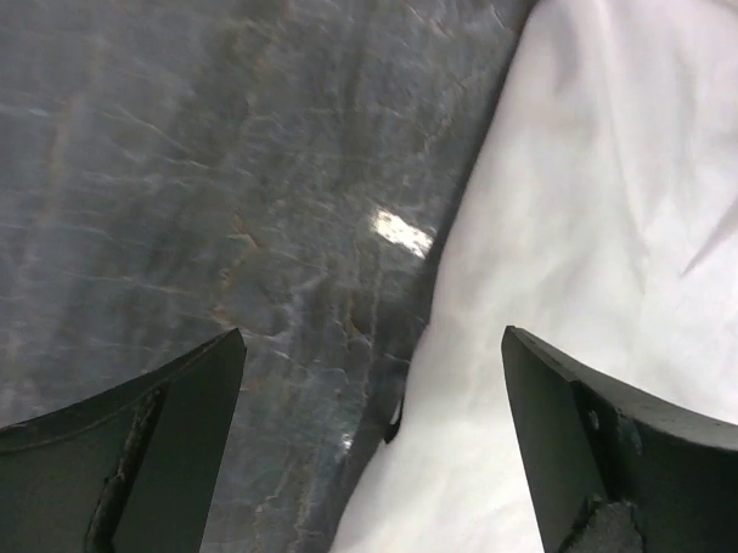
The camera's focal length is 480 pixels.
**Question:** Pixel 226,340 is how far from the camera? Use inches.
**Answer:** Roughly 5.1 in.

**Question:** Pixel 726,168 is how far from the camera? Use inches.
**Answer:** Roughly 7.9 in.

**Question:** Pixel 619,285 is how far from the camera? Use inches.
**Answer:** Roughly 7.3 in.

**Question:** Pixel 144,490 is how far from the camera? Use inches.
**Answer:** Roughly 3.3 in.

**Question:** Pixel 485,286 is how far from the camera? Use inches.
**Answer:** Roughly 7.0 in.

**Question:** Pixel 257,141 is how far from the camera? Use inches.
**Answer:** Roughly 6.8 in.

